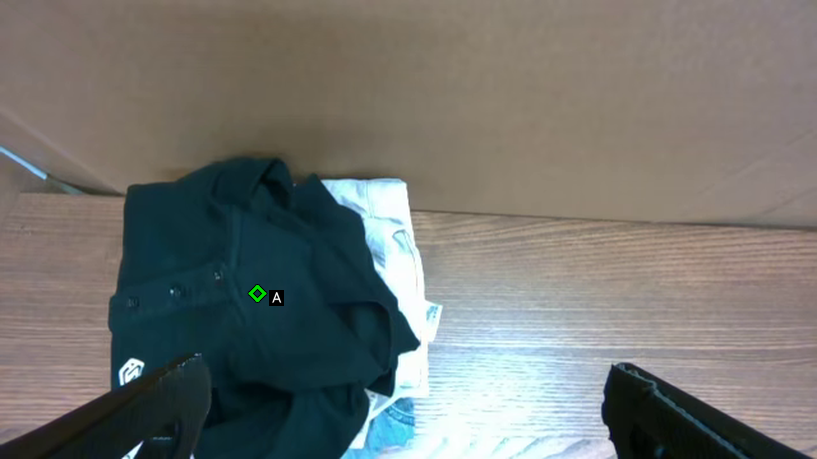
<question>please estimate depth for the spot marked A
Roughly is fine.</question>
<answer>12 in.</answer>
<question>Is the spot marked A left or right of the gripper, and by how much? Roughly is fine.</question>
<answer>Left: 4 in.</answer>
